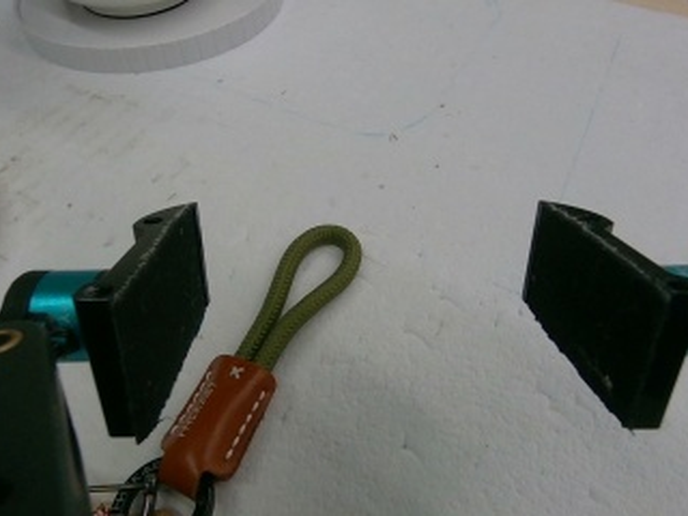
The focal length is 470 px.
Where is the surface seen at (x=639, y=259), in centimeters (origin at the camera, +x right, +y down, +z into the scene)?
(5.2, 0.0, 8.4)

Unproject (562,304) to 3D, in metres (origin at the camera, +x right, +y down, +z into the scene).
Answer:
(0.046, 0.010, 0.100)

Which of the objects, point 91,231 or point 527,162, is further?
point 527,162

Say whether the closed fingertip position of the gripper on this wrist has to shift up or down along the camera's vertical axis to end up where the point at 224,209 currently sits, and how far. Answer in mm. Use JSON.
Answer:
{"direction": "up", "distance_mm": 27}

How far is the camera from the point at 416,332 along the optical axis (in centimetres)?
16.0

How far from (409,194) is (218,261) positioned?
0.275 feet

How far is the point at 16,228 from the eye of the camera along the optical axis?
18.8cm

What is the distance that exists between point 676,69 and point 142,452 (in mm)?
309

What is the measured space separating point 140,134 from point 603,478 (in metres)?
0.231

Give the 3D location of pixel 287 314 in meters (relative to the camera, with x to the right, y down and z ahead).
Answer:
(-0.019, 0.019, 0.155)

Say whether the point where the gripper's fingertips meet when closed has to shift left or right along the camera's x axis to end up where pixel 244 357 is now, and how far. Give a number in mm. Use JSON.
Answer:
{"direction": "left", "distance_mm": 37}

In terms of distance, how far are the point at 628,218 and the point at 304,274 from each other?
0.436ft

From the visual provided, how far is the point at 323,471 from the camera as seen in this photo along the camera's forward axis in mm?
133

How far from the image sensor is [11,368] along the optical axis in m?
0.060

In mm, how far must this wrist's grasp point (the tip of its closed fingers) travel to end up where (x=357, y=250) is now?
62

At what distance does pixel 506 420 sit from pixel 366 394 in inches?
1.68

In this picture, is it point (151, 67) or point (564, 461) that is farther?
point (151, 67)

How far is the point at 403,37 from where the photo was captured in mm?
277

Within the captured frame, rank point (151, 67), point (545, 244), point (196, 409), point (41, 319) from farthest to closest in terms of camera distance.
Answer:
point (151, 67) → point (196, 409) → point (545, 244) → point (41, 319)

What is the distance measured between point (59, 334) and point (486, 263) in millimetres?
144

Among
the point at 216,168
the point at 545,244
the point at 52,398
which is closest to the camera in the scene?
the point at 52,398

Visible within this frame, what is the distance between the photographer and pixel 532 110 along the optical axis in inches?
9.24

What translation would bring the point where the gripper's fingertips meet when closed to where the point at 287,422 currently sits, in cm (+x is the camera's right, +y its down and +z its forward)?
(-2.2, 4.4, 2.9)

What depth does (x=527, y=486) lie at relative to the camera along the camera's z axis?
0.431 feet

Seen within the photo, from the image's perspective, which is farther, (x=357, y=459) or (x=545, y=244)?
(x=357, y=459)

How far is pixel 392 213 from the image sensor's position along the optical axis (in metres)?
0.193

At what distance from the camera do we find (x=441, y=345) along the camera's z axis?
0.158 metres
